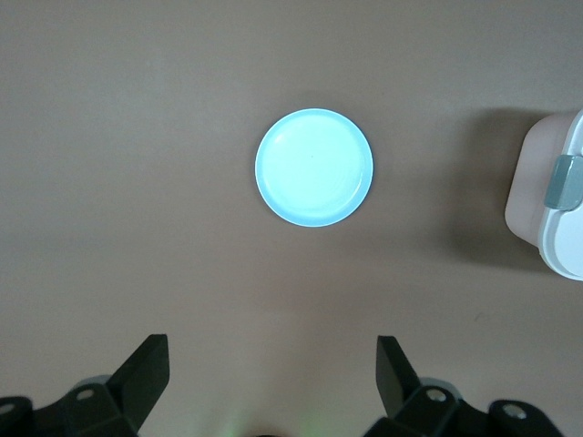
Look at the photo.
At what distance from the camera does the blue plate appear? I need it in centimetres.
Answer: 56.7cm.
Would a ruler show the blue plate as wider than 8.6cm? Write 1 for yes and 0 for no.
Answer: 1
